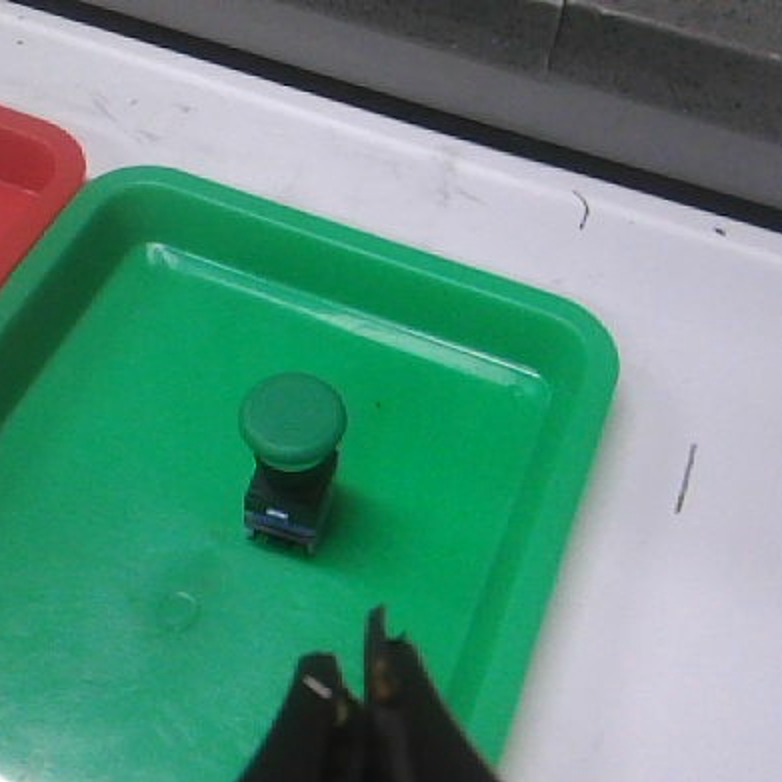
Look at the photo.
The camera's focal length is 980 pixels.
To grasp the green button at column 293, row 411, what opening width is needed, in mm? roughly 35 millimetres
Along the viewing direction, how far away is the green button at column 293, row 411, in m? Its depth is about 0.341 metres.
